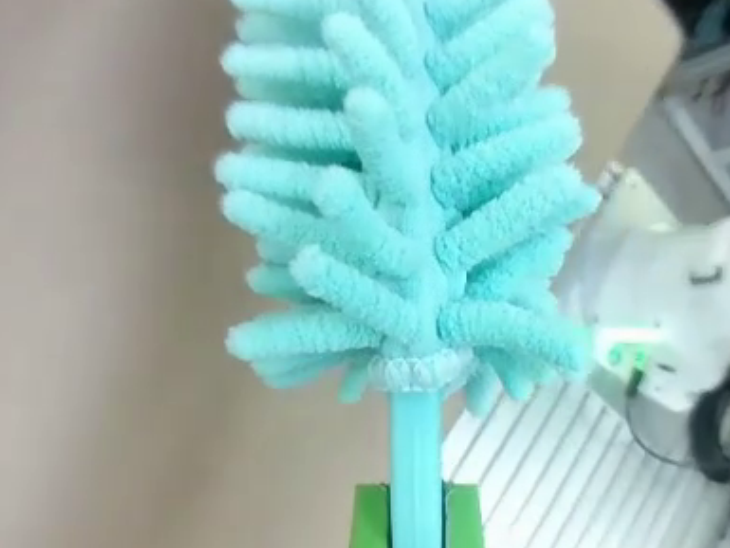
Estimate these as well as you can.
How far are the spot at (471, 167) and the spot at (488, 347) from each other?
[1] 7 centimeters [2] 3 centimeters
Answer: [2] 3 centimeters
Is the spot at (454, 65) more remote from the camera than the spot at (23, 395)?
[1] No [2] Yes
Answer: [1] No
How far off is the spot at (488, 347) from whoever took this picture?
[1] 13 centimeters [2] 6 centimeters [3] 26 centimeters [4] 3 centimeters
Answer: [1] 13 centimeters
Tell me the distance between the camera and the spot at (76, 52).
[1] 13 centimeters [2] 23 centimeters [3] 40 centimeters [4] 70 centimeters
Answer: [3] 40 centimeters
Estimate the camera's range to the spot at (495, 311).
[1] 3 centimeters [2] 6 centimeters [3] 2 centimeters [4] 12 centimeters
Answer: [4] 12 centimeters
For this image, determine the depth of the spot at (471, 167).
[1] 85 centimeters [2] 12 centimeters [3] 24 centimeters [4] 45 centimeters
Answer: [2] 12 centimeters
So how far away from us is the spot at (256, 33) in this picture?
[1] 9 centimeters [2] 14 centimeters [3] 6 centimeters [4] 21 centimeters
Answer: [2] 14 centimeters
